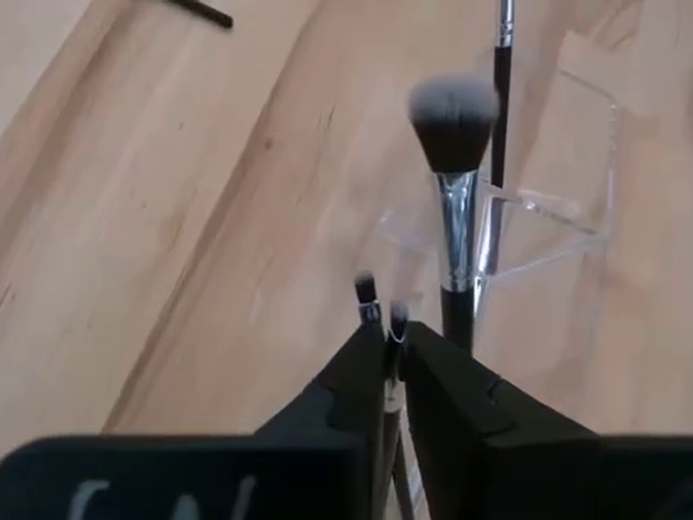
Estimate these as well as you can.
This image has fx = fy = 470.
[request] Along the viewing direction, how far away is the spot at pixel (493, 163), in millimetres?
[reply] Approximately 247 millimetres
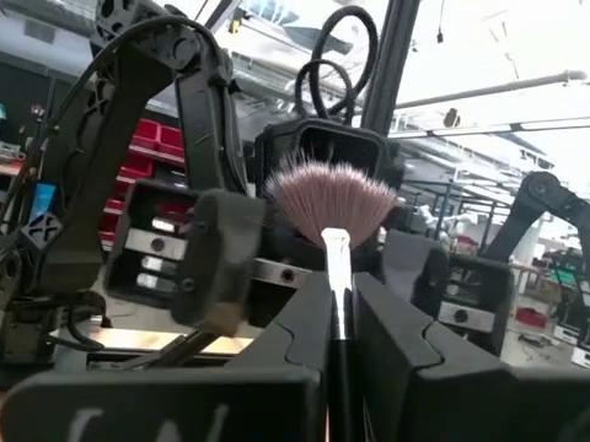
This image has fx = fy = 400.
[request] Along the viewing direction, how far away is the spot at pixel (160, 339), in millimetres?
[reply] Approximately 586 millimetres
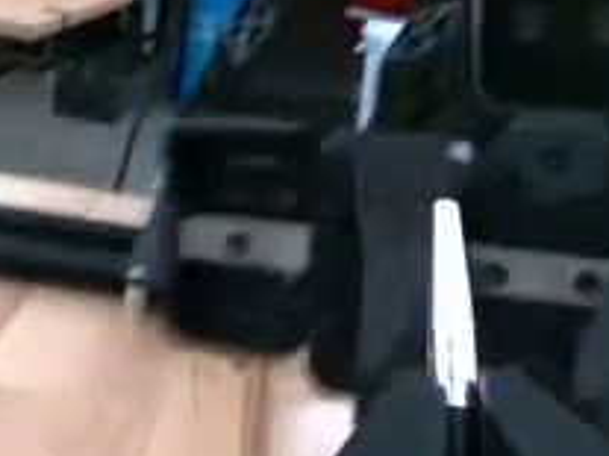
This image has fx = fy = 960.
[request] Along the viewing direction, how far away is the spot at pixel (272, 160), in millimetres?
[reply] Approximately 221 millimetres
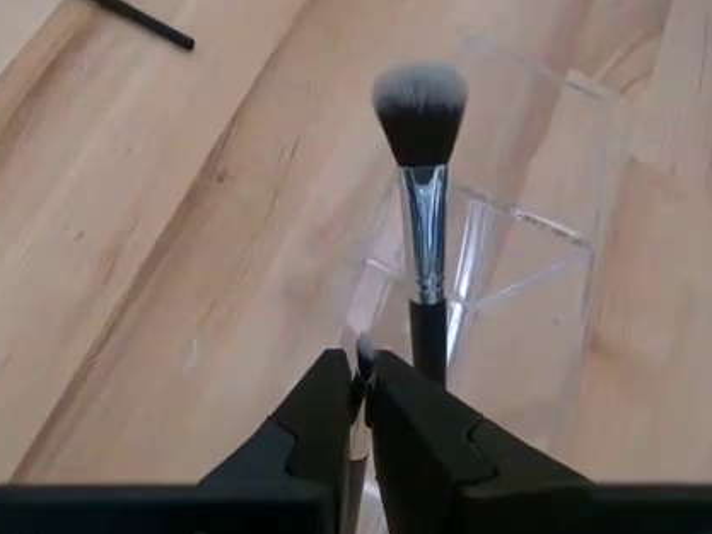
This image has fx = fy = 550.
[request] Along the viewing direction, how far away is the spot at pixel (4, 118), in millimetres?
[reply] Approximately 213 millimetres
